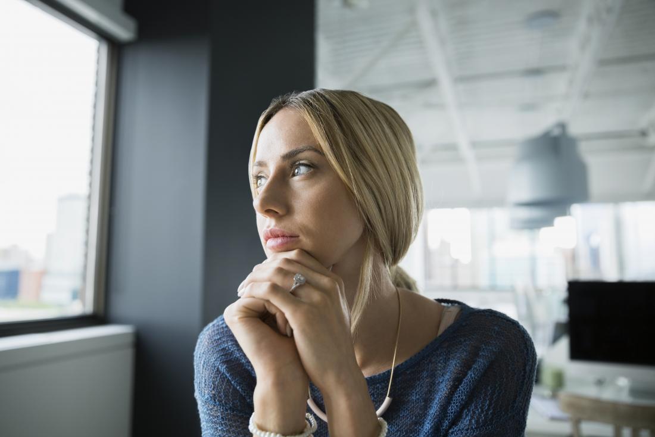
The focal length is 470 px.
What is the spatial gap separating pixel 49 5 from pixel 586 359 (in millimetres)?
2984

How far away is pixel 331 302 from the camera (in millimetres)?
941

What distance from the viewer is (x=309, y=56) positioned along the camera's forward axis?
2.93 meters

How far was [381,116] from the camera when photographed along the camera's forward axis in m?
1.12

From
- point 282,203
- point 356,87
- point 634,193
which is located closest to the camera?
point 282,203

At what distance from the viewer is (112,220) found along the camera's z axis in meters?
2.39

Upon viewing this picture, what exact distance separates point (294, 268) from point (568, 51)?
6.50 meters

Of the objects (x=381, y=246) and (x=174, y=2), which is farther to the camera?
(x=174, y=2)

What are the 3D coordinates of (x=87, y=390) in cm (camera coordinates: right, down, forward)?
(-102, 73, 200)

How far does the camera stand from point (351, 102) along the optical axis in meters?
1.09

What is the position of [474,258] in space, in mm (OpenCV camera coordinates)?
(3797, 1020, 12141)

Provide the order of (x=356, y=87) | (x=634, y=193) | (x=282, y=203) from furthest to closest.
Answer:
(x=634, y=193) > (x=356, y=87) > (x=282, y=203)

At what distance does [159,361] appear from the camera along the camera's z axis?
2.19 m

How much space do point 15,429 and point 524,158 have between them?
3.56m

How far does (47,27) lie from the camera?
219cm

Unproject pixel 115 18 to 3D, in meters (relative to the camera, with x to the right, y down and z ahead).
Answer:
(-1.04, -0.98, 2.30)

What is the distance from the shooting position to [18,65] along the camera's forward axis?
2061mm

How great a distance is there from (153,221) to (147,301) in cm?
38

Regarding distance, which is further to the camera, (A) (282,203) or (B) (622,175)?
(B) (622,175)

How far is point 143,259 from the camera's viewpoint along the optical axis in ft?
7.50

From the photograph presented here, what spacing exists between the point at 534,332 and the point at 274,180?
574 cm

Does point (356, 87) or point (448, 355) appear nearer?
point (448, 355)

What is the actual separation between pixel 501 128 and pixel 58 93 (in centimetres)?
841
